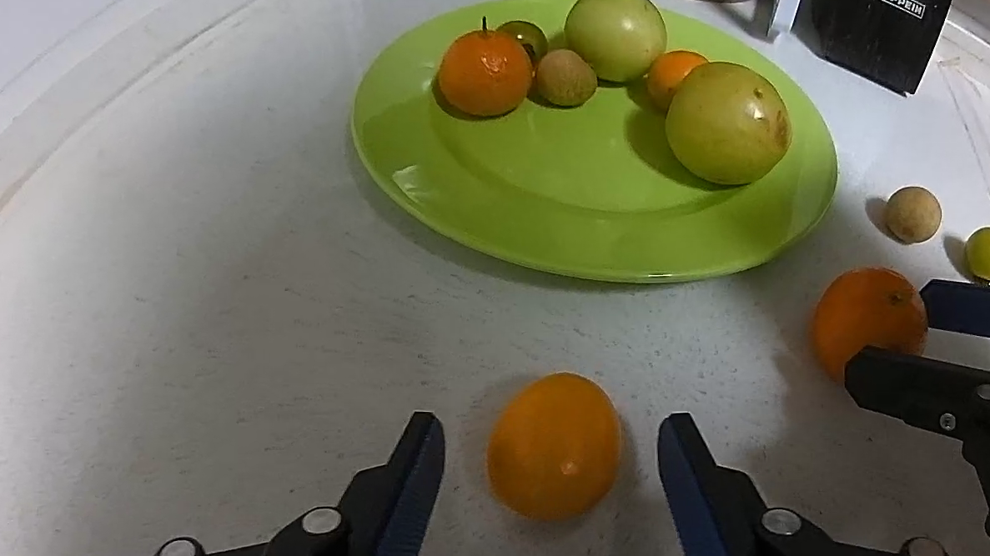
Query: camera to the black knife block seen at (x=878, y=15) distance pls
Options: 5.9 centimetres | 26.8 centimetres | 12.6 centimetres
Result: 26.8 centimetres
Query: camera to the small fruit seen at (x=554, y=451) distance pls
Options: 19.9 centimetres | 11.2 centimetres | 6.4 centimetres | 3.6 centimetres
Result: 11.2 centimetres
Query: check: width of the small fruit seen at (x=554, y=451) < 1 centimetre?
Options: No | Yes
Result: No
